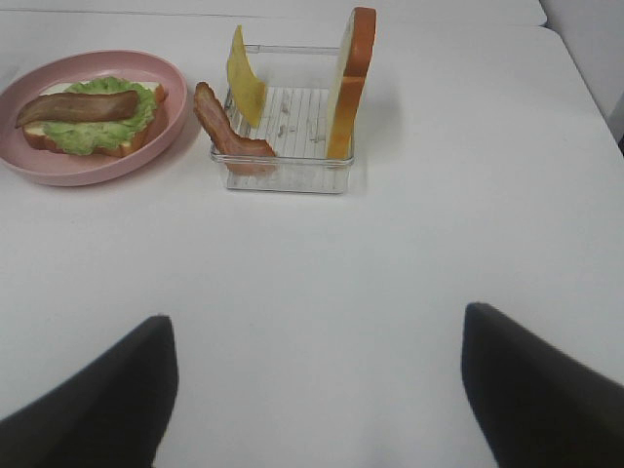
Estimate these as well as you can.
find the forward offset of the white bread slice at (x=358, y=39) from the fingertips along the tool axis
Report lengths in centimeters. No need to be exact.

33 cm

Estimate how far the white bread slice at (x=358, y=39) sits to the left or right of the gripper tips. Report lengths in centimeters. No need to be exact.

right 5 cm

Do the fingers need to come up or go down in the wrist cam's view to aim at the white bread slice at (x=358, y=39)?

up

